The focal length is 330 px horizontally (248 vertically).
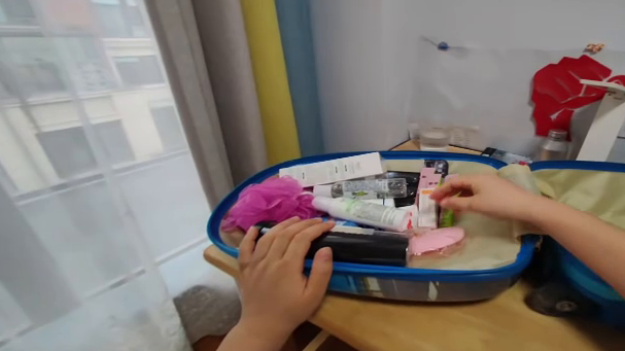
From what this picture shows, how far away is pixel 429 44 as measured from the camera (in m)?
0.75

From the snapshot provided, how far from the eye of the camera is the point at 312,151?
36.82 inches

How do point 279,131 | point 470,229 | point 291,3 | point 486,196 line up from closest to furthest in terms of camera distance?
1. point 486,196
2. point 470,229
3. point 291,3
4. point 279,131

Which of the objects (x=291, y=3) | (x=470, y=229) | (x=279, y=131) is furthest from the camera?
(x=279, y=131)

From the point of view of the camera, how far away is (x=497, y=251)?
34.5 centimetres

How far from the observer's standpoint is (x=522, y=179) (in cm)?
42.6

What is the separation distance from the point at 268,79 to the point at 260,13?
0.552 feet

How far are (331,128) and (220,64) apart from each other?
0.36m

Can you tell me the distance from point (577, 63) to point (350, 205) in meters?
0.60

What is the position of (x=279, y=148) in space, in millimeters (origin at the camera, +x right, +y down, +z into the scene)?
(-74, -87, 841)

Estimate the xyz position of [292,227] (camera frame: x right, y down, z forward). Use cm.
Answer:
(-1.7, 7.2, 39.6)

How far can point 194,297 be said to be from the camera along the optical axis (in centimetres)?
123.8

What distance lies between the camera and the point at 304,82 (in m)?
0.80

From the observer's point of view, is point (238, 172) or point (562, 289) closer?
point (562, 289)

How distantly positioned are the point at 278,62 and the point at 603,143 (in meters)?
0.73

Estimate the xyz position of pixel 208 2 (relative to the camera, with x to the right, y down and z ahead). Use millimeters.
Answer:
(-178, -394, 580)

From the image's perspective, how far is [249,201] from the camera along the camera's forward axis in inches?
19.61

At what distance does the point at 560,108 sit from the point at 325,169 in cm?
55.3

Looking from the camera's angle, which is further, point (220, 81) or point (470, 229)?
point (220, 81)

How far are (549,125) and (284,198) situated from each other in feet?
2.04

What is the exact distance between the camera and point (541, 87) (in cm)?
59.1

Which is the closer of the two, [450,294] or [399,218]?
[450,294]

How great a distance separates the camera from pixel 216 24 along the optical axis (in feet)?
2.00
